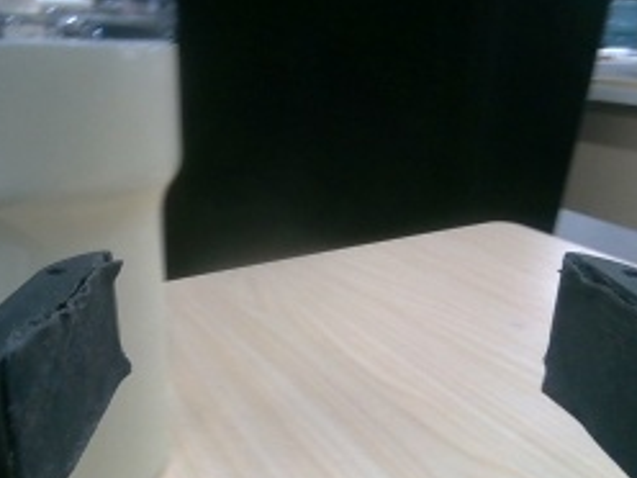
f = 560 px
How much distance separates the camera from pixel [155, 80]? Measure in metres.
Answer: 0.197m.
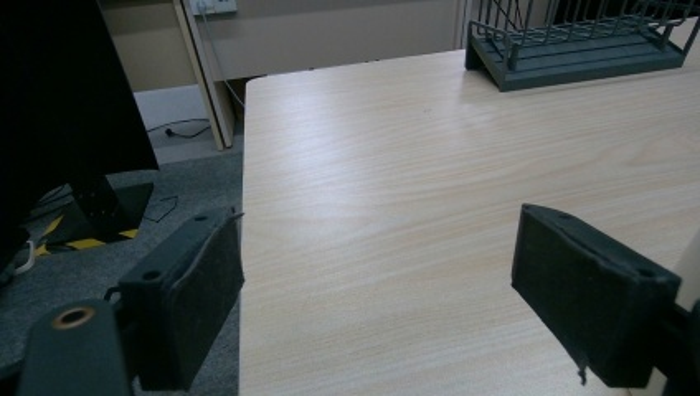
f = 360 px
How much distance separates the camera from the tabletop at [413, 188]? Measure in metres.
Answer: 0.282m.
